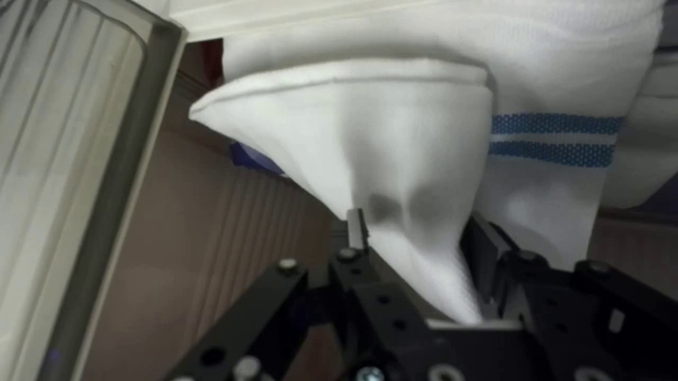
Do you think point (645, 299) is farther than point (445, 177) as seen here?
No

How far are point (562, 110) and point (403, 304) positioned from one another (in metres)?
0.11

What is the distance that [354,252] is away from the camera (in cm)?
12.8

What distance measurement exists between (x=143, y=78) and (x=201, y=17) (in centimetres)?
3.8

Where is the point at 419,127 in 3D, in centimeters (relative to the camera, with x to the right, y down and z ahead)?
(3.1, -2.5, 15.2)

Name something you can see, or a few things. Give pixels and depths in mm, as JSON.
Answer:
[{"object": "cloth", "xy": [418, 116], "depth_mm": 151}]

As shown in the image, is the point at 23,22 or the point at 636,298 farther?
the point at 23,22

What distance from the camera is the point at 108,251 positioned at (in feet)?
0.51

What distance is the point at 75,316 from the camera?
0.493 feet

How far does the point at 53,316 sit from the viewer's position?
146 millimetres

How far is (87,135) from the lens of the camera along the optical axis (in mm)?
158

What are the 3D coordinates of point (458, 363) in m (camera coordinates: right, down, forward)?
(0.023, 0.034, 0.076)

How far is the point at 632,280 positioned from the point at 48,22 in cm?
22.0

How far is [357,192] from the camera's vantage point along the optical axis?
170 millimetres

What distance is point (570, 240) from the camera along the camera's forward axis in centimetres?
16.4

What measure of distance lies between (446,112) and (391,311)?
0.09 metres

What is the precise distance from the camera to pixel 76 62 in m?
0.16
